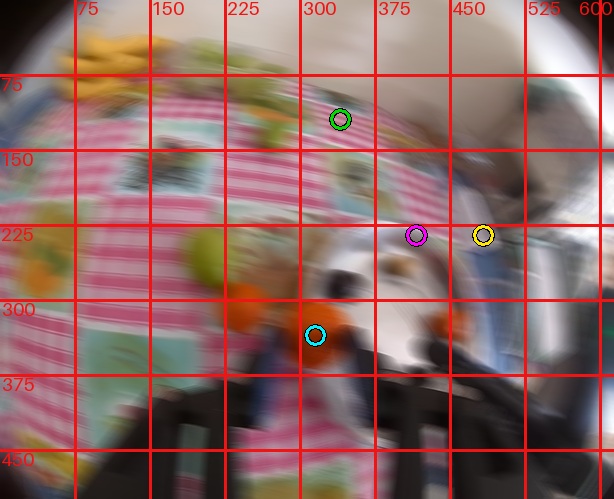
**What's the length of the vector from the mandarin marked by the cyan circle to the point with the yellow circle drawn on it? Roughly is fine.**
Roughly 36 cm in a straight line.

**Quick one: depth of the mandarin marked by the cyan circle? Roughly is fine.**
11 cm, roughly.

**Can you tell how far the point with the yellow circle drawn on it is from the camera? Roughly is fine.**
Roughly 31 cm.

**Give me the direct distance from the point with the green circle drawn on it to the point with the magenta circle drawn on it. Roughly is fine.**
Approximately 24 cm.

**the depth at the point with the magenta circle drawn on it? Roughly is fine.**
25 cm, roughly.

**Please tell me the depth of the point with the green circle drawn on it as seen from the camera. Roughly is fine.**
Looks like 34 cm.

